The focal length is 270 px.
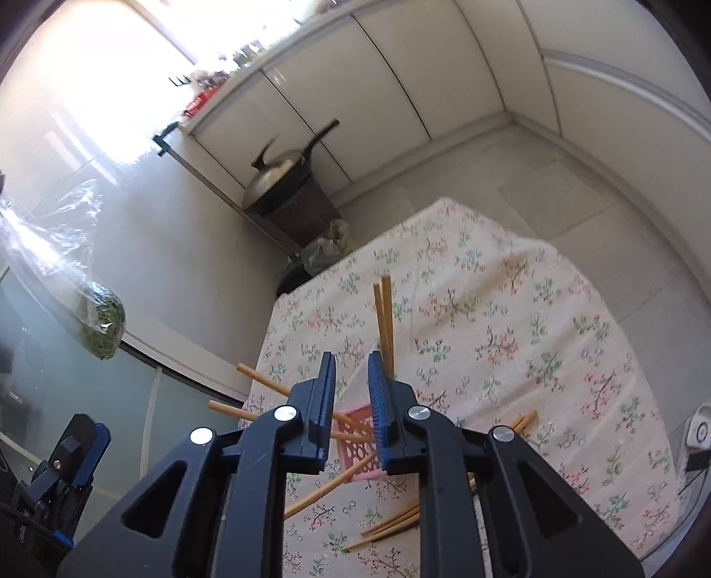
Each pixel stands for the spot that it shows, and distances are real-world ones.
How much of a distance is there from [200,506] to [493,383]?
31.7 cm

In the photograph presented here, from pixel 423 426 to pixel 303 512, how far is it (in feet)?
1.229

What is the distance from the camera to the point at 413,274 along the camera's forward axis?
437mm

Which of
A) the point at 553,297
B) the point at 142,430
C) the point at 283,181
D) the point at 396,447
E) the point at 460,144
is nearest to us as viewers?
the point at 396,447

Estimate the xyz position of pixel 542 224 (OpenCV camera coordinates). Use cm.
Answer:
(54.7, -19.9, 62.4)

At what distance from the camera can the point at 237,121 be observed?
2.858 ft

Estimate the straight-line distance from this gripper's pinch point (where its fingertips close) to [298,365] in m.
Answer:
0.367

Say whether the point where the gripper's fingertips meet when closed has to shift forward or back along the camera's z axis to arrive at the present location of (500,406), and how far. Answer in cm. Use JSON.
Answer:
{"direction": "forward", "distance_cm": 13.0}

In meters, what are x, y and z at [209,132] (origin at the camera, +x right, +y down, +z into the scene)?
(-0.587, -0.670, 0.882)

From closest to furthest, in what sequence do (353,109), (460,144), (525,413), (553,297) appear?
(525,413)
(553,297)
(353,109)
(460,144)

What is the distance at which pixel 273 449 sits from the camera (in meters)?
0.062

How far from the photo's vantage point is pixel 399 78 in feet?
2.643

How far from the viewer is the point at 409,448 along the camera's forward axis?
0.219 feet

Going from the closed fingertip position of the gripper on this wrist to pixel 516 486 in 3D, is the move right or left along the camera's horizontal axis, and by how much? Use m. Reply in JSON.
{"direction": "right", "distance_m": 0.038}

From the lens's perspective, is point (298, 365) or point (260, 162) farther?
point (260, 162)

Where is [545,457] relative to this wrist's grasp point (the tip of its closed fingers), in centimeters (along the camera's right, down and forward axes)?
(20.4, 13.7, 6.7)

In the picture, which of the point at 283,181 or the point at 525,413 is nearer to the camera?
the point at 525,413

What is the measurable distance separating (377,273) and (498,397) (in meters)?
0.294

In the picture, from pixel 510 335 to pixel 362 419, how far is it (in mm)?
206

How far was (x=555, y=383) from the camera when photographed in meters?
0.233

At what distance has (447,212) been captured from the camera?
0.466 m

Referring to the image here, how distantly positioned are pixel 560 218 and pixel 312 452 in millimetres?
851

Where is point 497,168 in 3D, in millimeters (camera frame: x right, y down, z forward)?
(548, -471, 841)

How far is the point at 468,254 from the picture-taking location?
1.280 ft

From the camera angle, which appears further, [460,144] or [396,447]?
[460,144]

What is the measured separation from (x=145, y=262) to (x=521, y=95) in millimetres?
1361

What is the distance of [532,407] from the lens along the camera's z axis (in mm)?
237
